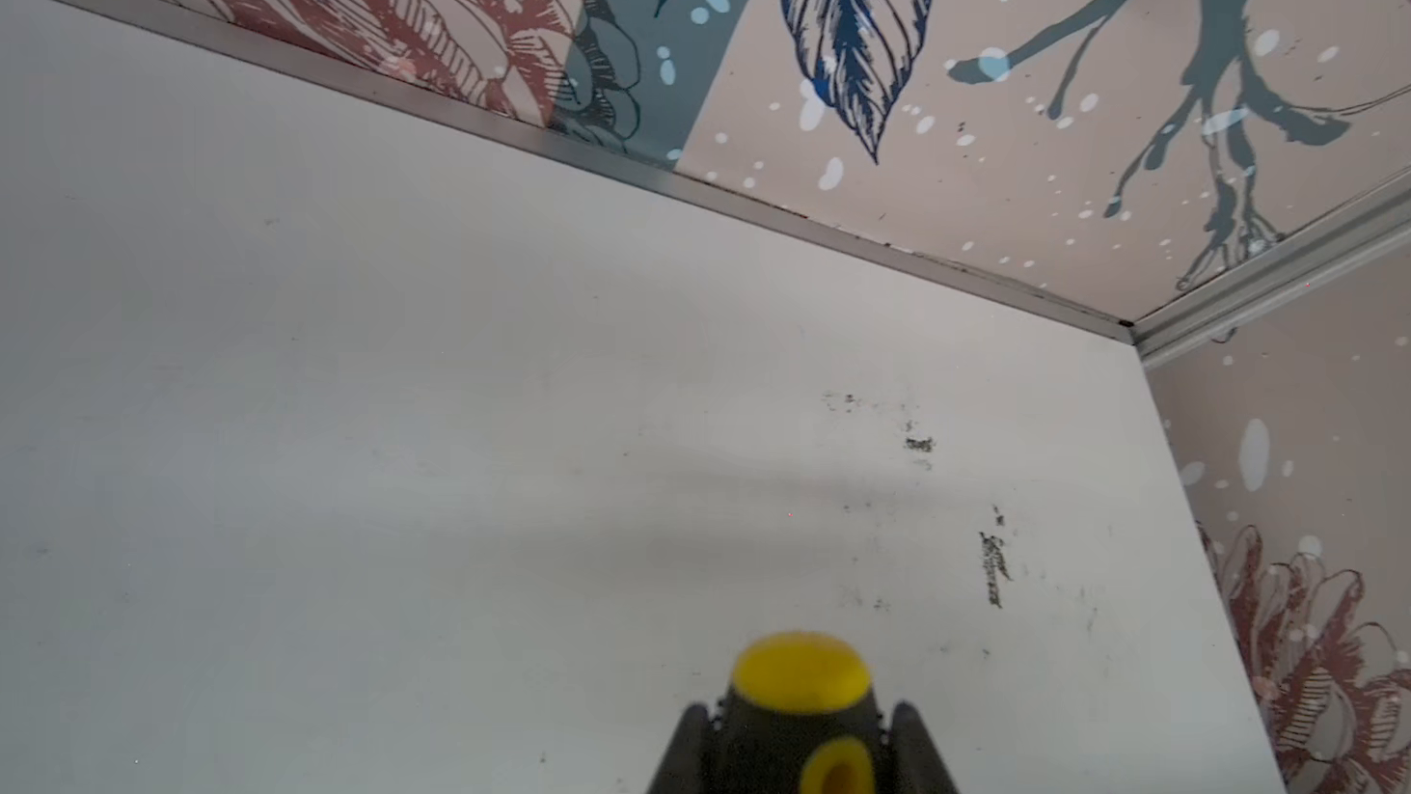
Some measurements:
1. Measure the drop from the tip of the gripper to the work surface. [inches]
around 9.0 inches
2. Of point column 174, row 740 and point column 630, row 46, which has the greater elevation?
point column 630, row 46
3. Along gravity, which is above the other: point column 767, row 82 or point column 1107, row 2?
point column 1107, row 2
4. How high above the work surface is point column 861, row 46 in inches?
around 4.5 inches
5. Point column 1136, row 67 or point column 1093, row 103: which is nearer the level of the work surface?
point column 1093, row 103
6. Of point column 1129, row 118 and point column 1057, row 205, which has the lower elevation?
point column 1057, row 205
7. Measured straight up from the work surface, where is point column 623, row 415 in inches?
around 0.0 inches
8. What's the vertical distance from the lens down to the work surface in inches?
around 12.6 inches
